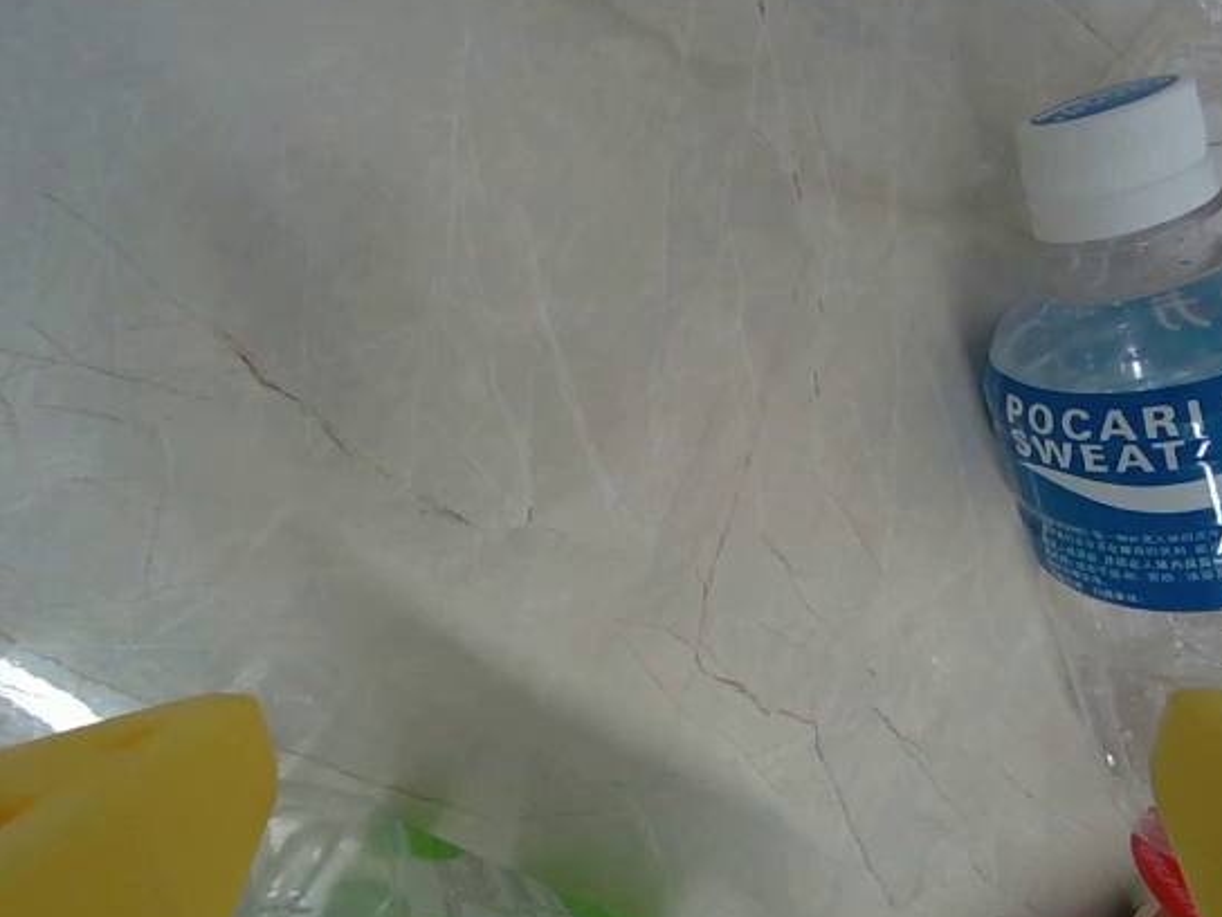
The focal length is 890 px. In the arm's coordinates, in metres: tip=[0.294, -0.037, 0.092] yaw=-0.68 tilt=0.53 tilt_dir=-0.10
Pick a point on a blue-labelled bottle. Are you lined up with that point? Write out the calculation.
Blue-labelled bottle: pixel (1178, 457)
Where the gripper would land: (525, 537)
Gap right in the image ≈ 0.095 m
Gap up in the image ≈ 0.016 m
Image right, in the arm's axes = (cos(yaw), sin(yaw)) = (cos(-0.68), sin(-0.68)) = (0.778, -0.629)
Image up, in the arm's axes = (-sin(yaw), cos(yaw)) = (0.629, 0.778)
Move = gap right × image right + gap up × image up = 0.095 × (0.778, -0.629) + 0.016 × (0.629, 0.778) = (0.084, -0.047) m
Target = tip + move = (0.294, -0.037) + (0.084, -0.047) = (0.378, -0.084) m
Length of the move = √(0.084² + (-0.047)²) = 0.096 m
Lined up (within 0.02 m)? 0.096 ≥ 0.02, so no
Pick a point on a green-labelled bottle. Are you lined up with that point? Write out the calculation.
Green-labelled bottle: pixel (450, 900)
Where the gripper would land: (525, 537)
Gap right in the image ≈ -0.021 m
Gap up in the image ≈ -0.048 m
Image right, in the arm's axes = (cos(yaw), sin(yaw)) = (cos(-0.68), sin(-0.68)) = (0.778, -0.629)
Image up, in the arm's axes = (-sin(yaw), cos(yaw)) = (0.629, 0.778)
Move = gap right × image right + gap up × image up = -0.021 × (0.778, -0.629) + (-0.048) × (0.629, 0.778) = (-0.047, -0.024) m
Target = tip + move = (0.294, -0.037) + (-0.047, -0.024) = (0.247, -0.061) m
Length of the move = √((-0.047)² + (-0.024)²) = 0.053 m
Lined up (within 0.02 m)? 0.053 ≥ 0.02, so no
